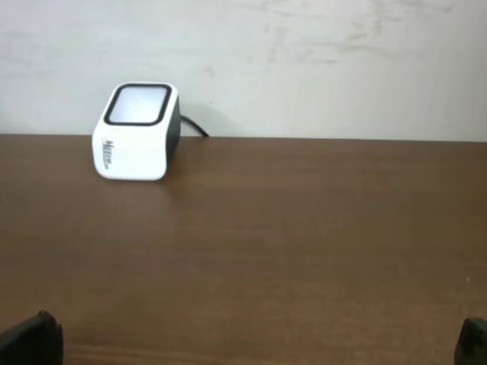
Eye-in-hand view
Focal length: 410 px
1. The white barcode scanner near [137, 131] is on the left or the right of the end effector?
left
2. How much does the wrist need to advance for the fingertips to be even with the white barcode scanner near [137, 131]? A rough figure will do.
40 centimetres
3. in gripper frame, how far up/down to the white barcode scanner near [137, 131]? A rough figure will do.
down 7 centimetres
